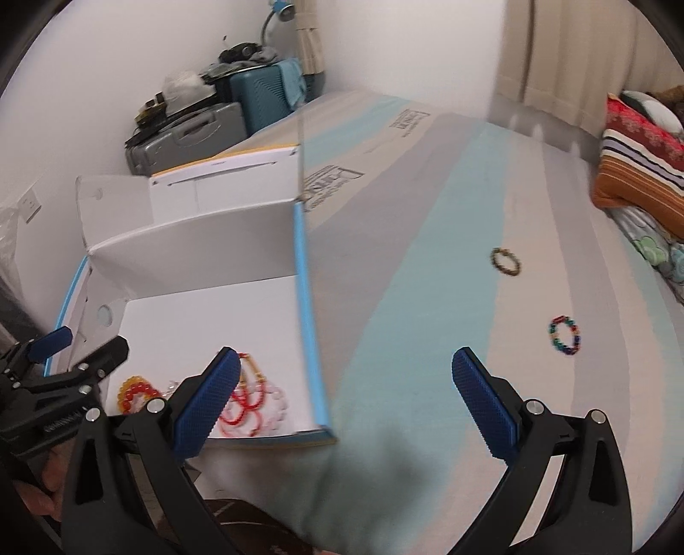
How far is the point at (443, 264) from the box jewelry @ (240, 403)?
=> About 0.331 m.
How far away does the point at (160, 437) sit from the point where this was shot?
=> About 0.048 m.
From where the camera stands, is the point at (374, 77) or the point at (486, 218) closer?
=> The point at (486, 218).
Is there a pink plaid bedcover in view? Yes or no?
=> No.
